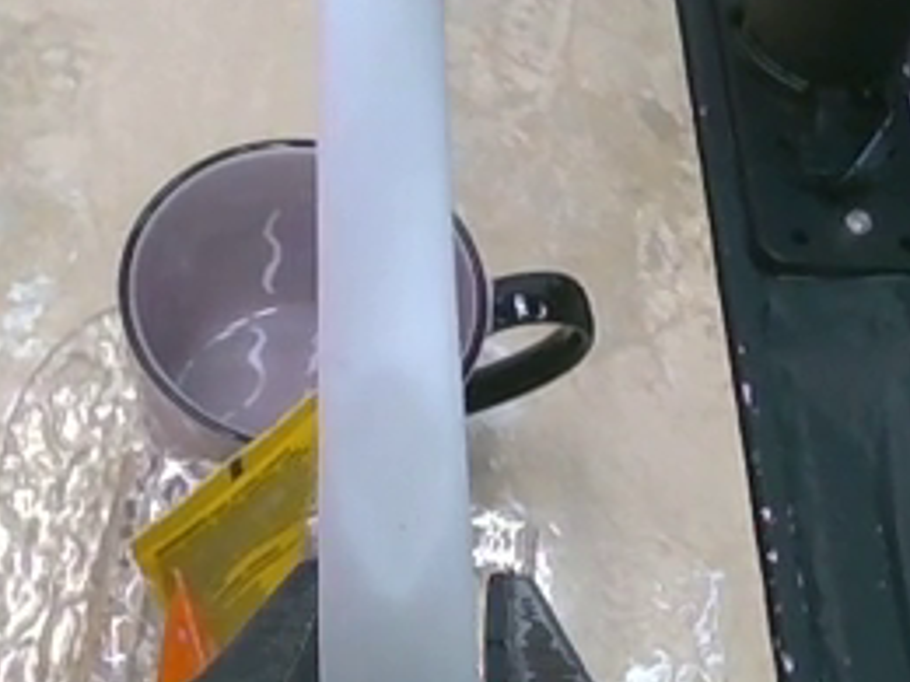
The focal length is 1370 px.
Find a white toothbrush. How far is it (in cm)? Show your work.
Pixel: (397, 599)
Edges: (321, 360), (457, 358)
Size in the image = sqrt((457 - 321)^2 + (360 - 358)^2) = 136 px
Physical size ≈ 1.1 cm
Distance from the camera = focal length * physical size / size in the image = 1370 * 1.1 / 136 = 11.1 cm
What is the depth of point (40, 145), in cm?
44.3
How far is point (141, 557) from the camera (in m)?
0.239
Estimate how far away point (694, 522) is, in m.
0.425
